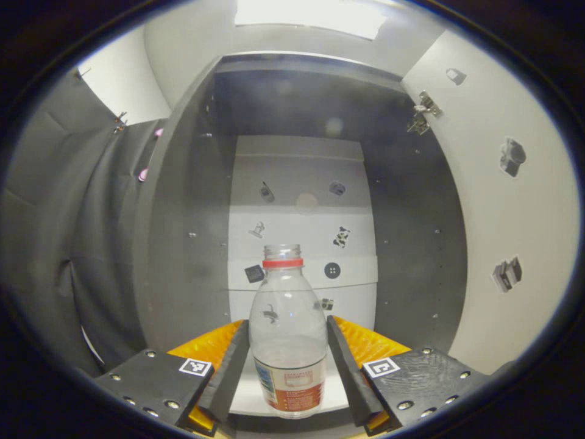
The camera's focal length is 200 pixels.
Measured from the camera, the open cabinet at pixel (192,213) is 222 mm away.
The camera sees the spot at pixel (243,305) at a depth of 396 mm.
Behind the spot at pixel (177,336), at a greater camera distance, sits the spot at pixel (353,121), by 286 mm.
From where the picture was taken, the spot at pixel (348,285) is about 430 mm away.
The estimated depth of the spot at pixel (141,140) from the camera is 674 mm.
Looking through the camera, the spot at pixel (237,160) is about 496 mm away.
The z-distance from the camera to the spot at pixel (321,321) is 118 mm.
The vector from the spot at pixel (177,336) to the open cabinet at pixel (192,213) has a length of 167 mm.
